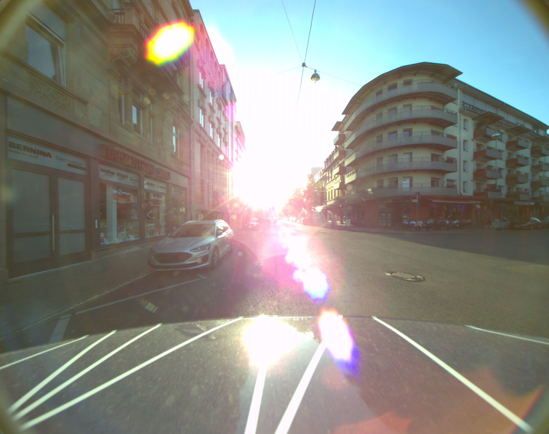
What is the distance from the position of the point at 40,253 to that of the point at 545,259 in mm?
17490

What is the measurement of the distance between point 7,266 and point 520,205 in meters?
51.8

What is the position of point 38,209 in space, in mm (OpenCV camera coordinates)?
(-6421, -261, 5214)

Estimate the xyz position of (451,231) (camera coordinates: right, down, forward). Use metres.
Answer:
(19.44, 1.33, 21.37)

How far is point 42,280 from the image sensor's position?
201 inches

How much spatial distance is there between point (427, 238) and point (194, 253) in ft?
53.2

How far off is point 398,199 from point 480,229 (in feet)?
36.5

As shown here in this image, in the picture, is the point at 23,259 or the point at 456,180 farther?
the point at 456,180

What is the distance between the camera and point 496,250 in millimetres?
9662

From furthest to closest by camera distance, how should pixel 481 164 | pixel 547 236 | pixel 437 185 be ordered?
1. pixel 481 164
2. pixel 437 185
3. pixel 547 236

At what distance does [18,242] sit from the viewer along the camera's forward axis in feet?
15.7

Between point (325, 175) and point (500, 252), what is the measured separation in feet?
139

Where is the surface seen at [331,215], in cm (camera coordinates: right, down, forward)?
(1333, -85, 4606)

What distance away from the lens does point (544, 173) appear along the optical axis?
38479mm

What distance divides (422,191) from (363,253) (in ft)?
59.5

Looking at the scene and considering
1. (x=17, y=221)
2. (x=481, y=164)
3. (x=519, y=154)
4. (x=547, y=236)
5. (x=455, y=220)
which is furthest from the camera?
(x=519, y=154)

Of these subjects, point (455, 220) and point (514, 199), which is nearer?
point (455, 220)

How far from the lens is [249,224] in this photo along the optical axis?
23.9m

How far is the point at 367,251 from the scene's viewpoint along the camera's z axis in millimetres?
8698

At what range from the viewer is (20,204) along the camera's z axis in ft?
15.9

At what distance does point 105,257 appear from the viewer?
23.4ft

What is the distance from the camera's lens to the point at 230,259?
763cm

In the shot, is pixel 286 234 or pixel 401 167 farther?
pixel 401 167
